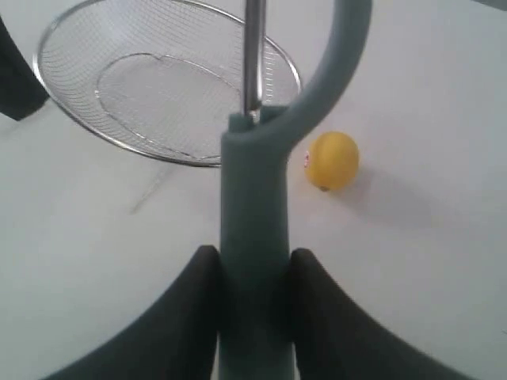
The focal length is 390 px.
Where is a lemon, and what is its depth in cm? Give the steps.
Location: (331, 160)
Opposite edges: (331, 131), (331, 189)
Size in pixels = 189 - 131 = 58 px
Actual size ≈ 6.1 cm
Distance from the camera = focal length * actual size / size in pixels = 390 * 6.1 / 58 = 41.0 cm
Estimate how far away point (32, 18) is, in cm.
55.0
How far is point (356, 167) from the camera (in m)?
0.41
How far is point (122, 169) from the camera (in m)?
0.44
